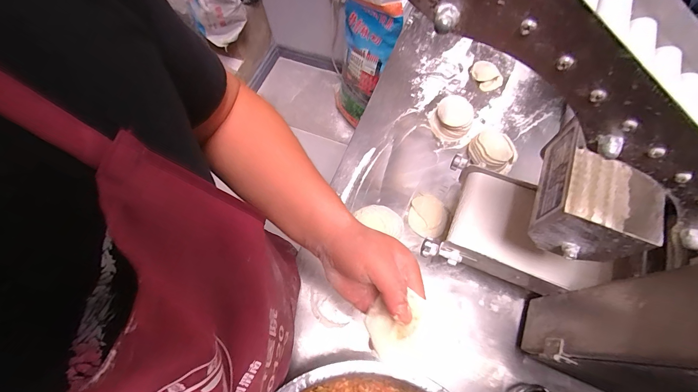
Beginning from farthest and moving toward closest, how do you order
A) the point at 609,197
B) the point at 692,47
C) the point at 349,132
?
the point at 349,132
the point at 609,197
the point at 692,47

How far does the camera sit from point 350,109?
59.01 inches

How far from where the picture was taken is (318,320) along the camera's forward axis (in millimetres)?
532

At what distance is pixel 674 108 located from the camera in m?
0.19

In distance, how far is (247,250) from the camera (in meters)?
0.26

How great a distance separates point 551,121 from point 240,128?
649 mm

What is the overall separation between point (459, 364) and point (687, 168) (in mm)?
405

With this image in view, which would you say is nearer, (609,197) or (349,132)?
(609,197)

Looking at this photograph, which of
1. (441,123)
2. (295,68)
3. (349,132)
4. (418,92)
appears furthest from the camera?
(295,68)

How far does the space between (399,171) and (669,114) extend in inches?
18.02

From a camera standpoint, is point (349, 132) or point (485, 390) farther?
point (349, 132)

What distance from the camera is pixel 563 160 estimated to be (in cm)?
35.2

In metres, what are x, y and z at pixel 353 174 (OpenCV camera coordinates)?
(0.010, -0.044, 0.642)

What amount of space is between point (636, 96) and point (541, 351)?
0.38 metres

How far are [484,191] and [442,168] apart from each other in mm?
132

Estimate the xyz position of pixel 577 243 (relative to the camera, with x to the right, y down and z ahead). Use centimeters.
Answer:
(24.3, 5.1, 34.3)

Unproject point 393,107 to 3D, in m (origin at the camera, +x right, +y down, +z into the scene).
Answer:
(0.097, -0.193, 0.701)

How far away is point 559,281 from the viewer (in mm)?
432

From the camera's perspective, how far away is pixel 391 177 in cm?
63.9

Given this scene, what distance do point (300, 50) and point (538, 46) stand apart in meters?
1.74

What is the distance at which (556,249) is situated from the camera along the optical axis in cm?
37.2

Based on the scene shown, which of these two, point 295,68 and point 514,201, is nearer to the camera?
point 514,201

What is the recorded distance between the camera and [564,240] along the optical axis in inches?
13.68
